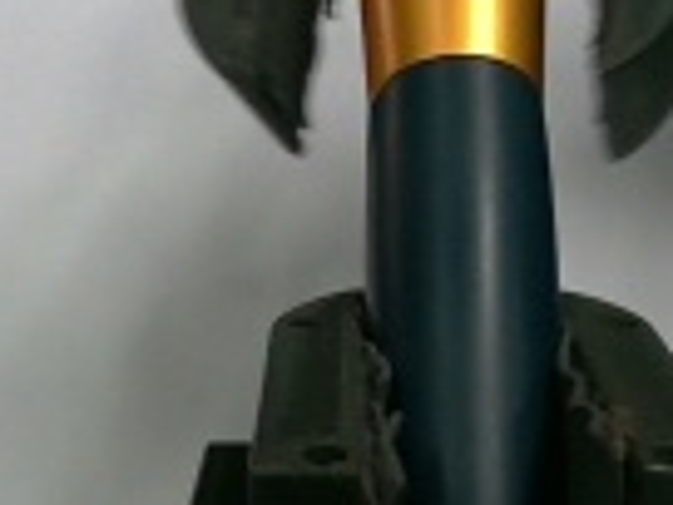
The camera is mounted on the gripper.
pixel 502,190 or pixel 606,245 farther away: pixel 606,245
direct distance pixel 294,22–pixel 284,453: 62 mm
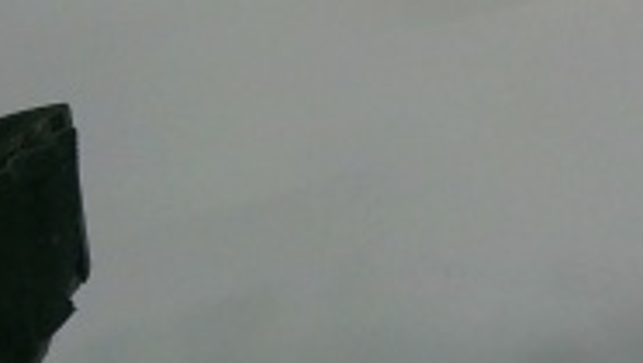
pixel 534,115 or pixel 585,319 farther away: pixel 534,115
direct distance pixel 534,115–pixel 1,5: 192 mm
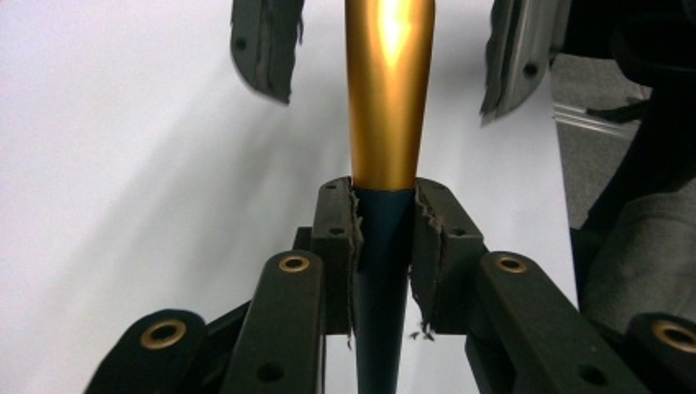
pixel 247,132 or pixel 335,375 farther away: pixel 247,132
direct distance pixel 335,375–pixel 54,210: 189 mm
